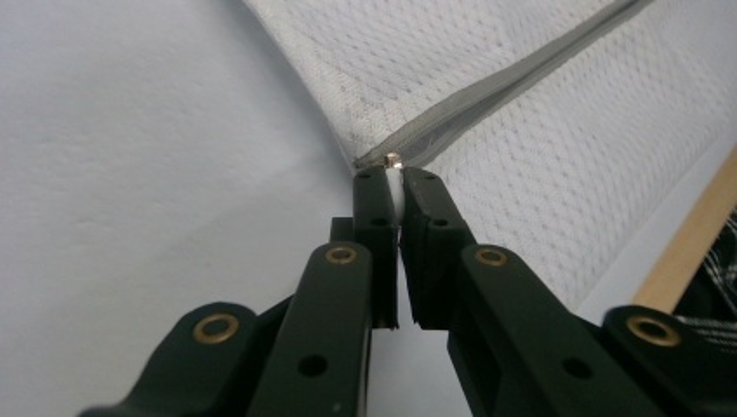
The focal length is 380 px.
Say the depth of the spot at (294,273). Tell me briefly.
Around 11.8 cm.
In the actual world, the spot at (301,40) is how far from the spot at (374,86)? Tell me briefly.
Somewhere around 3.2 cm.
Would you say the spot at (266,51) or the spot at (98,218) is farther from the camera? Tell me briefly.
Farther: the spot at (266,51)
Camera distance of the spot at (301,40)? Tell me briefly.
14.2 cm, roughly.
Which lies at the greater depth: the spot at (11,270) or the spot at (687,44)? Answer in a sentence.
The spot at (687,44) is farther.
